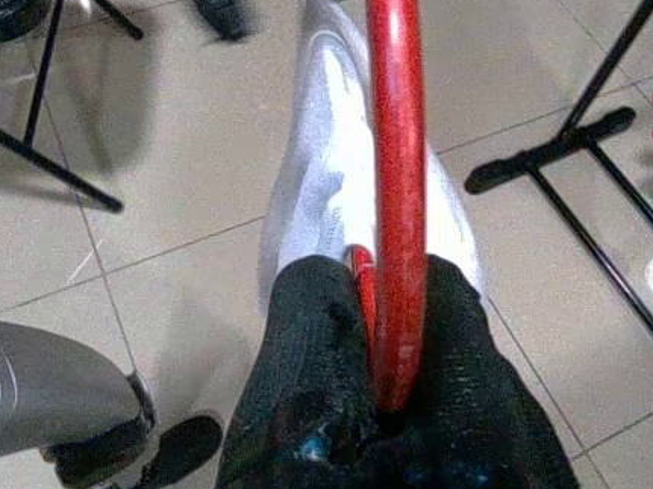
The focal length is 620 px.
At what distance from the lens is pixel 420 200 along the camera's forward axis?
0.06m

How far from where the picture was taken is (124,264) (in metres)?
0.98

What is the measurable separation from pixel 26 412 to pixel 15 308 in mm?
615

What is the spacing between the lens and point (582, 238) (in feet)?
3.38

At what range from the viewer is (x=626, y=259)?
1021 mm

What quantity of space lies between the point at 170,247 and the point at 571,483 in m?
0.98

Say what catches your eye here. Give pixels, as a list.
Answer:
- red hanger (391, 138)

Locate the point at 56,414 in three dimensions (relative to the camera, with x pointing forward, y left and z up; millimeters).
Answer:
(432, 190, -119)

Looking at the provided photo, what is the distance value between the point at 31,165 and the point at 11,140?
0.735 feet

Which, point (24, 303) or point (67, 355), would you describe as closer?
point (67, 355)

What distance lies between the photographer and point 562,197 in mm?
1073

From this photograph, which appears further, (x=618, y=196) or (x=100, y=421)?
(x=618, y=196)

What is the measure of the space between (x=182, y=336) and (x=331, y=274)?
0.89 meters

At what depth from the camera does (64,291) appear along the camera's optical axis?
0.96 meters

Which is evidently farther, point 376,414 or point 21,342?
point 21,342

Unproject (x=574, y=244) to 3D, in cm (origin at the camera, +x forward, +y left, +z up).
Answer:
(103.4, -42.3, 0.1)

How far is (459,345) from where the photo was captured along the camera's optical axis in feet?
0.22

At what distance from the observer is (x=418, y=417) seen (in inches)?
2.45
